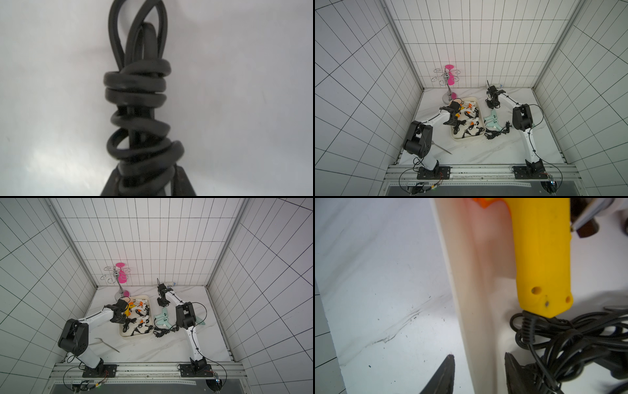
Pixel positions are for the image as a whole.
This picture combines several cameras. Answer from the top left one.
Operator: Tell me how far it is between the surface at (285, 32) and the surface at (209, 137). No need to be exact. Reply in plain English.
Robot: Roughly 7 centimeters.
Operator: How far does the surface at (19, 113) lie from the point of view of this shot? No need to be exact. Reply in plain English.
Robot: 9 centimeters or so.
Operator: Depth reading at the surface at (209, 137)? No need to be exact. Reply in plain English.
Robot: Estimated at 10 centimeters.
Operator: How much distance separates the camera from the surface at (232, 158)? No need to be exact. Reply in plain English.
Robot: Somewhere near 11 centimeters.
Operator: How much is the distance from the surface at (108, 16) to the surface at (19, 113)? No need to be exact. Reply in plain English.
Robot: Best guess: 7 centimeters.
